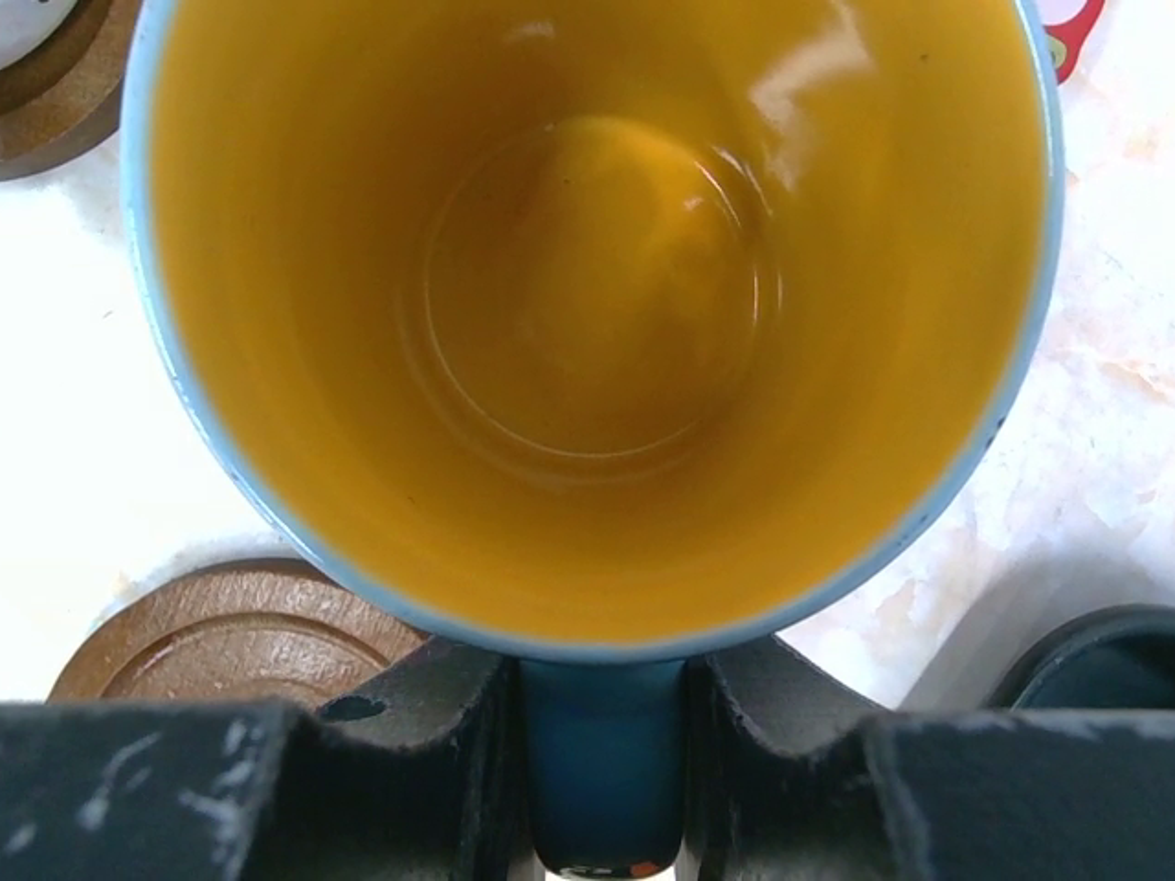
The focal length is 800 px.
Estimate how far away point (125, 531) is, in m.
0.193
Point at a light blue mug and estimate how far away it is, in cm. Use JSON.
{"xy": [597, 261], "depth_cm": 14.7}
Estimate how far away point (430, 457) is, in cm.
11.3
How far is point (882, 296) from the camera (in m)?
0.104
